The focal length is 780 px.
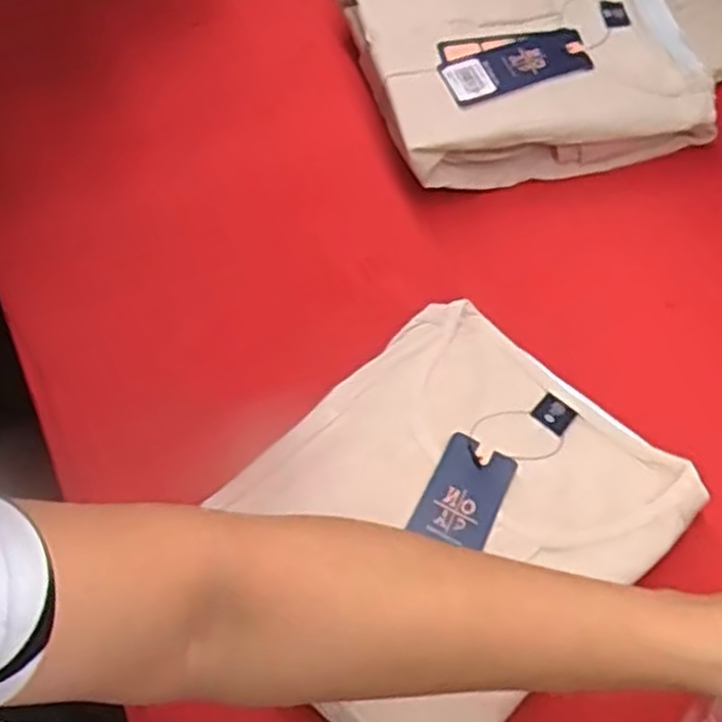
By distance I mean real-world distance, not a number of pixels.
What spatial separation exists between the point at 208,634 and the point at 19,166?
593 mm

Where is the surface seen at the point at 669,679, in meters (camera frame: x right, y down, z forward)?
(0.124, 0.128, 0.315)

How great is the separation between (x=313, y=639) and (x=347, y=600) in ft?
0.065

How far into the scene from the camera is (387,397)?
20.66 inches

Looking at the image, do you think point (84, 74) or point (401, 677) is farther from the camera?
point (84, 74)

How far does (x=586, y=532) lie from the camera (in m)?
0.477

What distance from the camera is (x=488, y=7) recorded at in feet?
2.171

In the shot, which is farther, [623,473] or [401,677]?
[623,473]

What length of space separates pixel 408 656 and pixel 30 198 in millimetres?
618

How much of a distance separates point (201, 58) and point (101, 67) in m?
0.092

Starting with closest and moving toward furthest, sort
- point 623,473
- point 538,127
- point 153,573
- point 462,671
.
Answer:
point 153,573 → point 462,671 → point 623,473 → point 538,127

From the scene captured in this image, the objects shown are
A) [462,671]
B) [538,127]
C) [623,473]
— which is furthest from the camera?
[538,127]

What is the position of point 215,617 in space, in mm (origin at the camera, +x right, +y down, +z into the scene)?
(-55, 97, 292)

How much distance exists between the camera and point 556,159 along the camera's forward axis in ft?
2.106

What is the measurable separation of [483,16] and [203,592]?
0.549 meters

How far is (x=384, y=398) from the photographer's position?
52.4 cm

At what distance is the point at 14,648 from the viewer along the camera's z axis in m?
0.241

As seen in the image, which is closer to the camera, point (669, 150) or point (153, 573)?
point (153, 573)

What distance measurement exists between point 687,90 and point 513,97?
5.57 inches

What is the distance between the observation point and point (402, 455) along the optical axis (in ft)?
1.656

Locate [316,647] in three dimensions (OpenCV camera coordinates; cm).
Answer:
(-1.7, 11.1, 30.0)

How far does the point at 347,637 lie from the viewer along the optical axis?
30.1cm

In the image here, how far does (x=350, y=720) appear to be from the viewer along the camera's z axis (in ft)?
1.381
